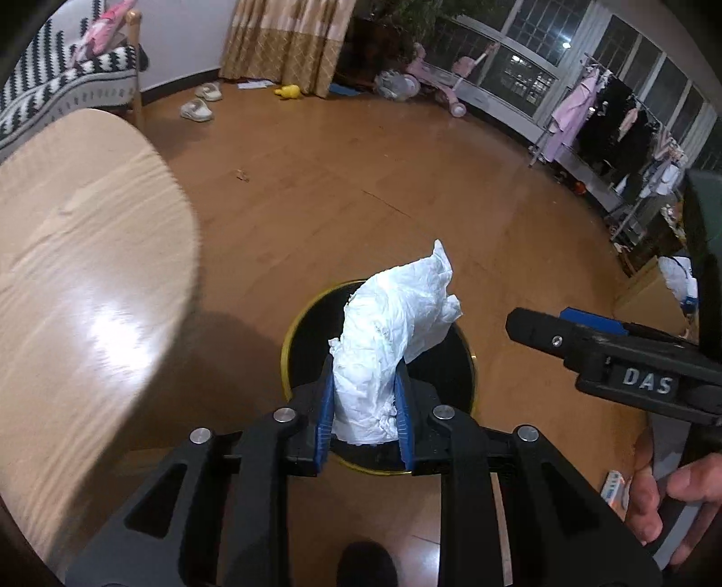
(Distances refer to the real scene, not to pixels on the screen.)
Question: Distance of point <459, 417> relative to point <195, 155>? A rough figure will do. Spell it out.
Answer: Four feet

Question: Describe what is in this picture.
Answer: A gripper holds a crumpled white tissue over a dark round bin with a yellow rim, in a room with a brown floor, a wooden table and clothes hanging by the windows.

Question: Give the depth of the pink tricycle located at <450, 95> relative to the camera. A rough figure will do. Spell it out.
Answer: Six feet

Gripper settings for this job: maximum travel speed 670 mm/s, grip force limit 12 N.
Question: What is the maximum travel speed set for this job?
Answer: 670 mm/s

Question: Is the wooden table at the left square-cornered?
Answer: No, the visible end of the table is rounded.

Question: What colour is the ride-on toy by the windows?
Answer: Pink

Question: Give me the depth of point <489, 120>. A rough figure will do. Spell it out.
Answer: Seven feet

